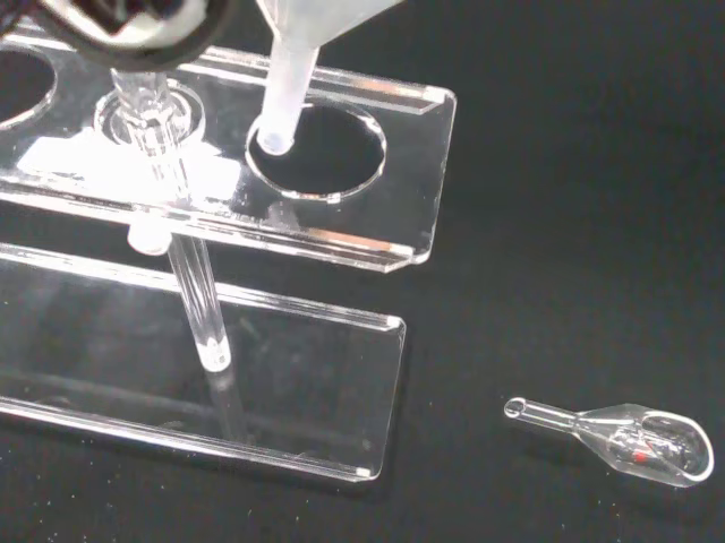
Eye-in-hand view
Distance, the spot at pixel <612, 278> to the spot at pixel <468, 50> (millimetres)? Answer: The vector from the spot at pixel <612, 278> to the spot at pixel <468, 50> has a length of 219 mm.
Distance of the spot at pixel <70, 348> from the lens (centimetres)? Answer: The spot at pixel <70, 348> sits 38.2 cm from the camera.
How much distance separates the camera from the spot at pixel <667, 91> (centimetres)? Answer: The spot at pixel <667, 91> appears at a camera distance of 52.4 cm.
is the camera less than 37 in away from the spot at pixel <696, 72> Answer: Yes
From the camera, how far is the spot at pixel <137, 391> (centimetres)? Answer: The distance between the lens and the spot at pixel <137, 391> is 37.0 cm.
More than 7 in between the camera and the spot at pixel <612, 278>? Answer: Yes
